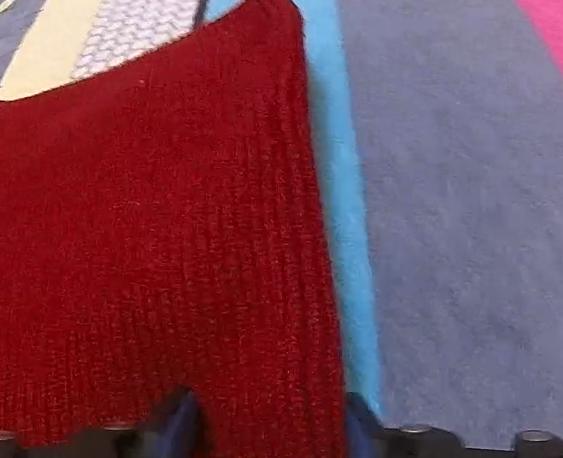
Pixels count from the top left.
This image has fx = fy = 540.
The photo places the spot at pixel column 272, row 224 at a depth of 17 centimetres.
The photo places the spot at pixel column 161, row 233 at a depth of 18 centimetres.
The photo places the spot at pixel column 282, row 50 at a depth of 23 centimetres.
